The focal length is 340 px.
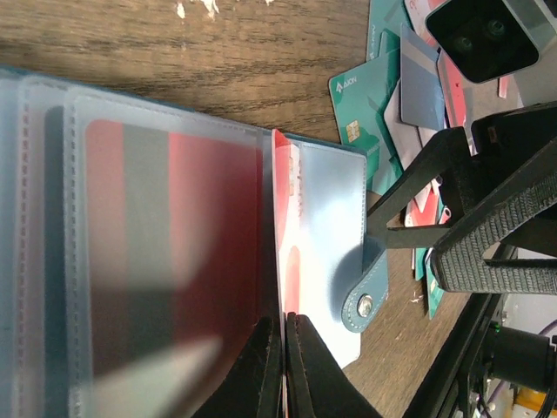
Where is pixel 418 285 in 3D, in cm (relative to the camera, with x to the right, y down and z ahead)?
(10.0, 5.4, 24.9)

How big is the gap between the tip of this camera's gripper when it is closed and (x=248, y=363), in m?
0.031

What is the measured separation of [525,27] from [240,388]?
0.160 m

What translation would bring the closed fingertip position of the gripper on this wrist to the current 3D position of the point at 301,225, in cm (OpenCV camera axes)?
(0.6, -3.0, 2.8)

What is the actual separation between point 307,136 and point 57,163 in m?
0.094

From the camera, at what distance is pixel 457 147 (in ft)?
0.579

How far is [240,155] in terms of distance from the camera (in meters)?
0.100

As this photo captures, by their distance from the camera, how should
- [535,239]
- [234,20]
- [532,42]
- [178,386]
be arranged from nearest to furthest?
1. [178,386]
2. [234,20]
3. [532,42]
4. [535,239]

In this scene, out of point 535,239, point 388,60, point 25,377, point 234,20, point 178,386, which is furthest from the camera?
point 388,60

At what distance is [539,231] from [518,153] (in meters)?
0.037

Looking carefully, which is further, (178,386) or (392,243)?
(392,243)

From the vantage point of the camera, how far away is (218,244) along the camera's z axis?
0.308 feet

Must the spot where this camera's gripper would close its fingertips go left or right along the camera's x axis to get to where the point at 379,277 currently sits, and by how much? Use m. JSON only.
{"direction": "right", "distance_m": 0.044}

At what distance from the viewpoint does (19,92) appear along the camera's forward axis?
0.061 meters

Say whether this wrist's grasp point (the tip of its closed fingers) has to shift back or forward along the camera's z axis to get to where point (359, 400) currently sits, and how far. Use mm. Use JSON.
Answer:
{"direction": "back", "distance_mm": 42}

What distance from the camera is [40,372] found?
66mm

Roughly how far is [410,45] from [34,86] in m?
0.198

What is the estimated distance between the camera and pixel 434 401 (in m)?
0.302

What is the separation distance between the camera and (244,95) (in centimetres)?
11.2

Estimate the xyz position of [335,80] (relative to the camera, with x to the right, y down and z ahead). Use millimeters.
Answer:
(24, -58, 150)

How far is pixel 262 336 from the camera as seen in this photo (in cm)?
7.7

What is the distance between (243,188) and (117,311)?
4.7cm

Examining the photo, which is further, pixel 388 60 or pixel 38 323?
pixel 388 60

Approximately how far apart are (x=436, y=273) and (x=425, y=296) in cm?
16.9

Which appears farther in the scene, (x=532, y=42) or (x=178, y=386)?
(x=532, y=42)

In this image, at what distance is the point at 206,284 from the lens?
0.298 feet

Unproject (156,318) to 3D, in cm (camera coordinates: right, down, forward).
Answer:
(-3.0, 2.5, 8.0)
